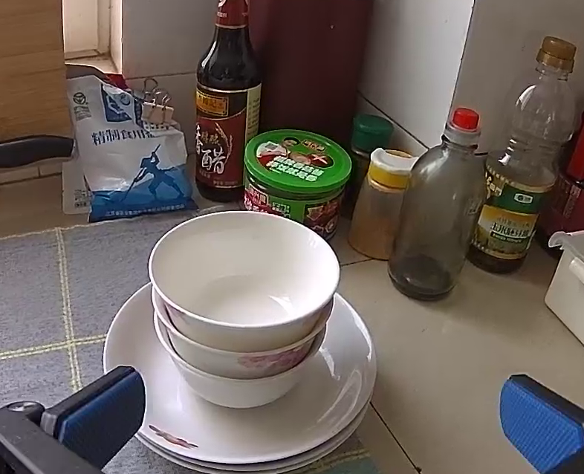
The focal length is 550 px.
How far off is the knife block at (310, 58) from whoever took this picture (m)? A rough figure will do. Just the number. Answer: 0.54
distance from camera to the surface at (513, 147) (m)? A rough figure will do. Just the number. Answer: 0.47
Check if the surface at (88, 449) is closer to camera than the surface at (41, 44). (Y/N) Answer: Y
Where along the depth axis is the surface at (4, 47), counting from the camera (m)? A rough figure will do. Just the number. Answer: 0.48
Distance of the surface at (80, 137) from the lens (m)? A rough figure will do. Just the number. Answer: 0.53
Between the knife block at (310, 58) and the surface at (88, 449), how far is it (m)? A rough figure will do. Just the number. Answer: 0.50
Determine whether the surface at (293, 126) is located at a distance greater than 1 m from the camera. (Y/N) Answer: N
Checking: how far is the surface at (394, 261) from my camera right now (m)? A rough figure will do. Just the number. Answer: 0.50
